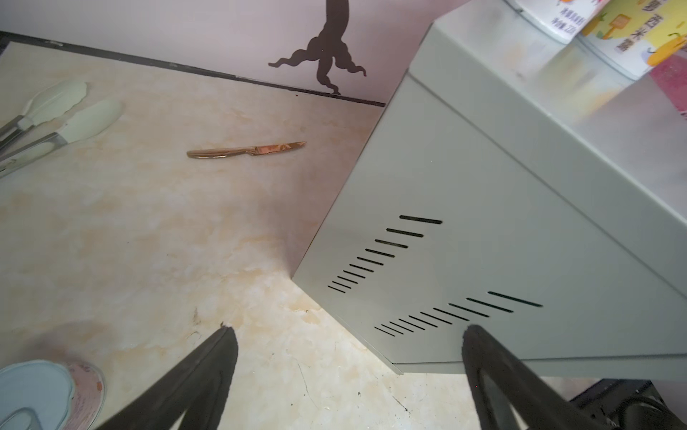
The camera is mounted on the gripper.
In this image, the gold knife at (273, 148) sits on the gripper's left.
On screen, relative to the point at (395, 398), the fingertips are higher.
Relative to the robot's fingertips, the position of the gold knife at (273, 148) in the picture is higher.
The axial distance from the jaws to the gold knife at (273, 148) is 16.1 inches.
